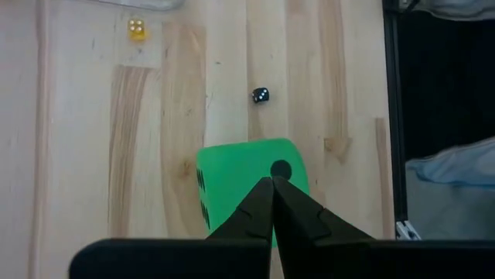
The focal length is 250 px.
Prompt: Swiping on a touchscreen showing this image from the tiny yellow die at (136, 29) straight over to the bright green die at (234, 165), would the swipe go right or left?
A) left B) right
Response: B

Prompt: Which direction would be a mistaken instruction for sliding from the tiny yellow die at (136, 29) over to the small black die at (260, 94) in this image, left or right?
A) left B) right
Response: A

